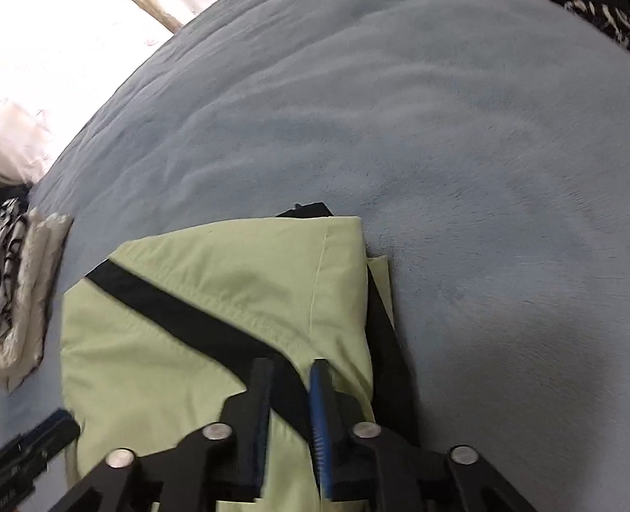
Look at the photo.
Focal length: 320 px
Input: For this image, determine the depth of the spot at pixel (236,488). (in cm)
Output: Roughly 5.5 cm from the viewpoint.
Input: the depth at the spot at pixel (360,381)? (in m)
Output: About 0.129 m.
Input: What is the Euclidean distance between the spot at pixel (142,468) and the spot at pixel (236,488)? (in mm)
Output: It's about 22 mm.
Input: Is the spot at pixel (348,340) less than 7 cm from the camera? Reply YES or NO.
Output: NO
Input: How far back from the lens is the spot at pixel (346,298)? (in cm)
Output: 14.5 cm, roughly.
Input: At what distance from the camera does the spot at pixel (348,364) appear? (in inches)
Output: It's 5.2 in away.
